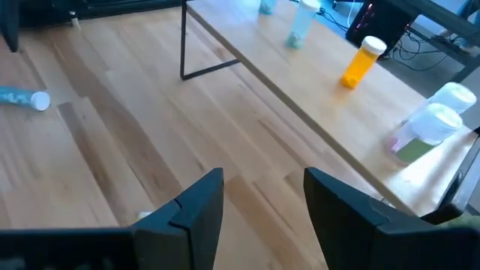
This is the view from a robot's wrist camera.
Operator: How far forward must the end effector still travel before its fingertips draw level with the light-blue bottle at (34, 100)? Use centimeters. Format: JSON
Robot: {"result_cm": 24.6}
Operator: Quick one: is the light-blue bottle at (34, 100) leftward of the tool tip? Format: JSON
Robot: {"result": true}
